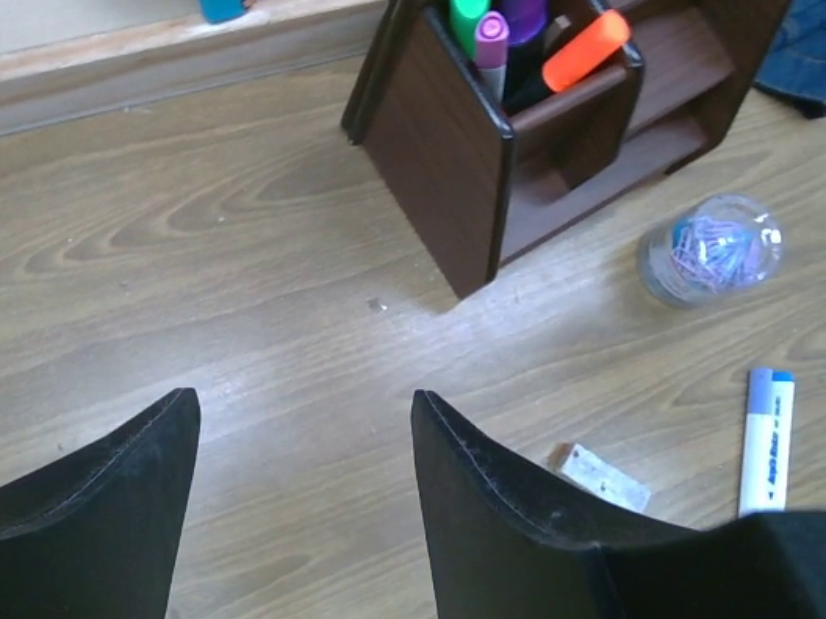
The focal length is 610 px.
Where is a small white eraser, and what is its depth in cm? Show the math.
Pixel: (578, 466)
Endpoints: (562, 455), (646, 506)
Size in pixels = √((646 − 562)² + (506 − 455)²) = 98 px
Real size ≈ 5.9 cm
Distance = focal length × real size ÷ size in pixels = 610 × 5.9 ÷ 98 = 36.7 cm
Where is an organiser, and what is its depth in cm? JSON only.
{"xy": [487, 182], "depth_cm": 28.7}
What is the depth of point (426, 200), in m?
0.355
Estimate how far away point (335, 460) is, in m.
0.356
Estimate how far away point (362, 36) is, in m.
0.394
